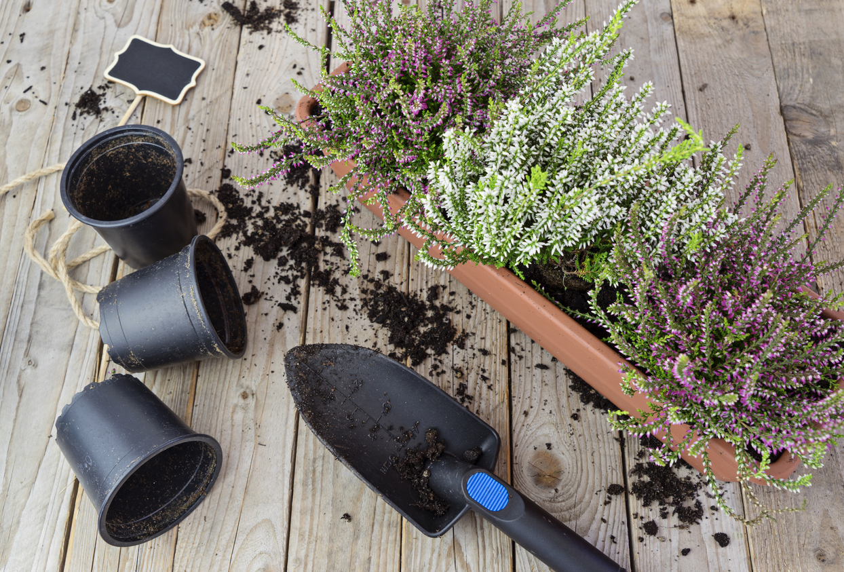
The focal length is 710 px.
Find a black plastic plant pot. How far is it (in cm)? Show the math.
Location: (135, 458)
Endpoints: (81, 391), (180, 519)
Size in the image = √((180 − 81)² + (519 − 391)²) = 162 px
Physical size ≈ 11.4 cm
Depth = focal length × physical size ÷ size in the image = 710 × 11.4 ÷ 162 = 50.0 cm
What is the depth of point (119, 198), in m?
0.582
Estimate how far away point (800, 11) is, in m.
0.690
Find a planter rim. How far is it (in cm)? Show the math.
Location: (570, 332)
Endpoints: (296, 113), (764, 484)
Size in the image = √((764 − 296)² + (484 − 113)²) = 597 px
Physical size ≈ 41.7 cm
Depth = focal length × physical size ÷ size in the image = 710 × 41.7 ÷ 597 = 49.6 cm
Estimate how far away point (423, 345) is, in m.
0.565
